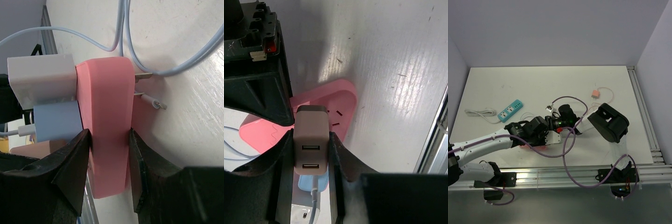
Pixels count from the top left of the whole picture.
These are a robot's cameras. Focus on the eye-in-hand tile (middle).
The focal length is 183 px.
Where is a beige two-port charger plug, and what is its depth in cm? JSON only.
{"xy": [310, 142], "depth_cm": 12.8}
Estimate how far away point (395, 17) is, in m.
0.167
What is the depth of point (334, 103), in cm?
18.0
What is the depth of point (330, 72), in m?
0.204
